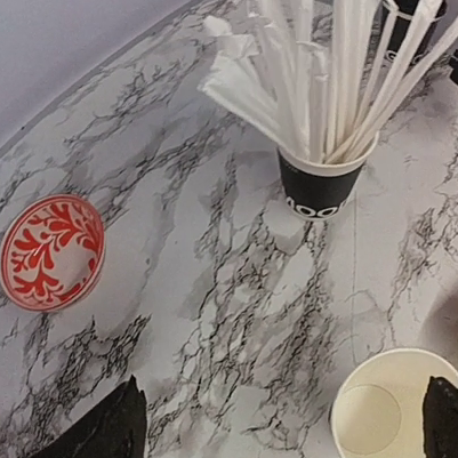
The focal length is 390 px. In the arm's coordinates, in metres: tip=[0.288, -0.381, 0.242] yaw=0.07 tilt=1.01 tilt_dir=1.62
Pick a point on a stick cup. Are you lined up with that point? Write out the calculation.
Stick cup: at (322, 191)
Going straight down, the gripper lands at: (276, 420)
Offset right in the picture ≈ 0.040 m
Offset up in the picture ≈ 0.180 m
Picture right, in the arm's axes = (cos(yaw), sin(yaw)) = (cos(0.07), sin(0.07)) = (0.998, 0.070)
Picture up, in the arm's axes = (-sin(yaw), cos(yaw)) = (-0.070, 0.998)
Move = offset right · picture right + offset up · picture up = 0.040 · (0.998, 0.070) + 0.180 · (-0.070, 0.998) = (0.027, 0.182) m
New position = tip + move = (0.288, -0.381) + (0.027, 0.182) = (0.315, -0.199) m
Distance to move = √(0.027² + 0.182²) = 0.184 m
Lined up (within 0.02 m)? 0.184 ≥ 0.02, so no
